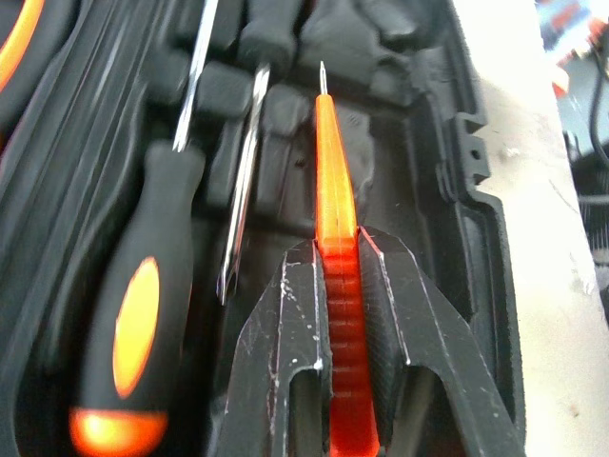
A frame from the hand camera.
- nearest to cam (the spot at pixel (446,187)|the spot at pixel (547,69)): The spot at pixel (446,187).
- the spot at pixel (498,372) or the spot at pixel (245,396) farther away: The spot at pixel (498,372).
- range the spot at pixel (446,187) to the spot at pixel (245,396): 116 millimetres.
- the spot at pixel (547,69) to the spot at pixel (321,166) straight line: 225 millimetres.
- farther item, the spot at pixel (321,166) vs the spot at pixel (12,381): The spot at pixel (321,166).
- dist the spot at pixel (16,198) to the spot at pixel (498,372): 139 millimetres.
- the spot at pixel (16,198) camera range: 83 millimetres.
